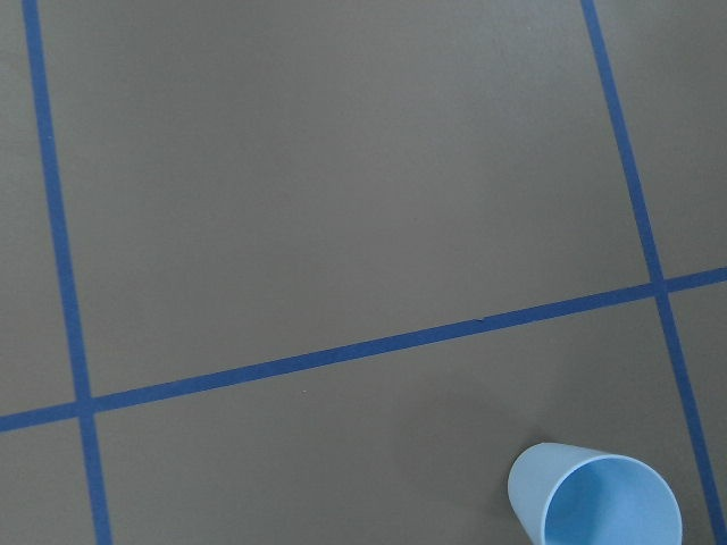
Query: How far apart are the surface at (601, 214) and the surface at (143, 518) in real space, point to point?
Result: 379 millimeters
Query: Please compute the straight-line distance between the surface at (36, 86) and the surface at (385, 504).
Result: 375 millimeters
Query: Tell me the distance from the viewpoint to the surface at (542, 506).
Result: 288 millimeters
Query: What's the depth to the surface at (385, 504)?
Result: 355 millimeters
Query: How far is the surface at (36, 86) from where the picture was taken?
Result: 366 millimeters
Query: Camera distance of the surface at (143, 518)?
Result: 344 millimeters
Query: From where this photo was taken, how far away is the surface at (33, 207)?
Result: 358 millimeters
